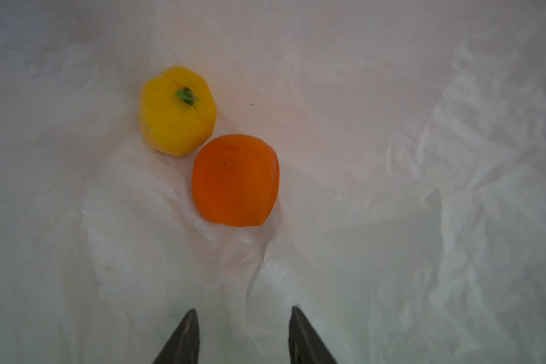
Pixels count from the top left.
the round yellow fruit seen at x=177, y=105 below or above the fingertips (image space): Above.
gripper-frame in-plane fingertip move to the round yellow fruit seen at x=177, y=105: Left by 5.5 centimetres; up by 6.8 centimetres.
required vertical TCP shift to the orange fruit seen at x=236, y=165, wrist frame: Up by 3.1 centimetres.
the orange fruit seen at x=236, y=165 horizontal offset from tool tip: Left by 0.8 centimetres.
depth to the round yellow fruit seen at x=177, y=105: 17.2 centimetres.
